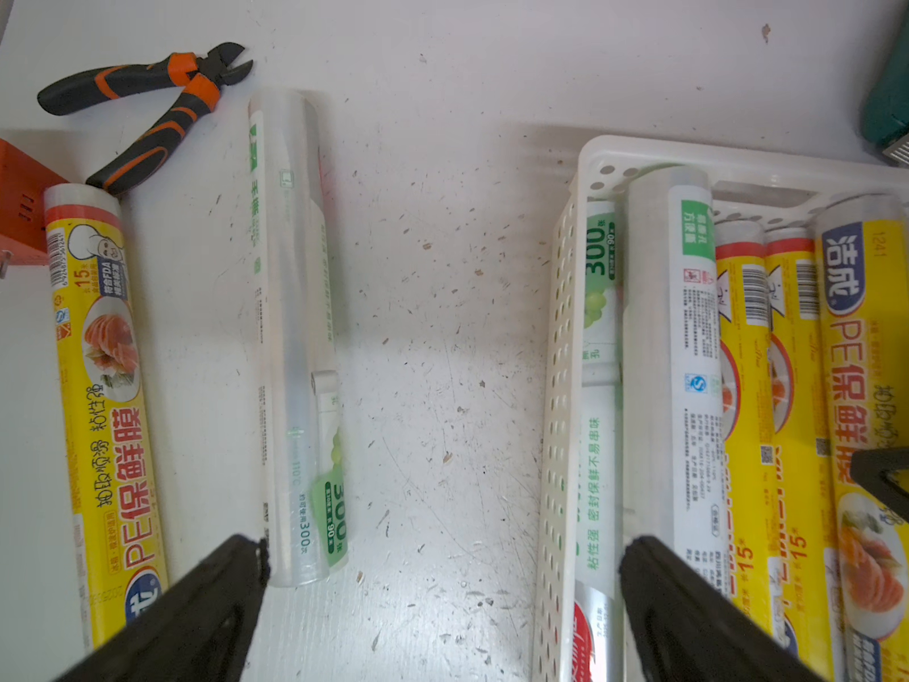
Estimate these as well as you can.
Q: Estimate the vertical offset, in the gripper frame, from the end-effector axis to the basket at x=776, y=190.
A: Up by 0.058 m.
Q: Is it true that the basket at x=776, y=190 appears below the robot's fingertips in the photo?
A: No.
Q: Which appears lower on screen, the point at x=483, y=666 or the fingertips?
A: The point at x=483, y=666.
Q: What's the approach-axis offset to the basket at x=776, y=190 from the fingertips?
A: 0.189 m.
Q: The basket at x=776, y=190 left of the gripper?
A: No
